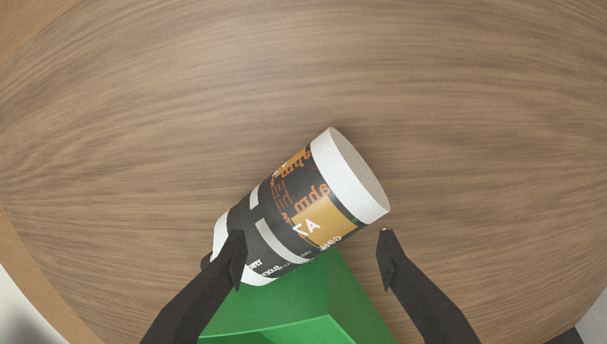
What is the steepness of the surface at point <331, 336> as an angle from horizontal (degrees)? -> 0
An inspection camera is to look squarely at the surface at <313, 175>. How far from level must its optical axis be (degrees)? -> 43
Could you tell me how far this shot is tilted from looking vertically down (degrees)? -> 27
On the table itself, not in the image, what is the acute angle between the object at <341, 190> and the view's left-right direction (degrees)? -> 42
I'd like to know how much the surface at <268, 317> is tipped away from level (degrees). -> 90
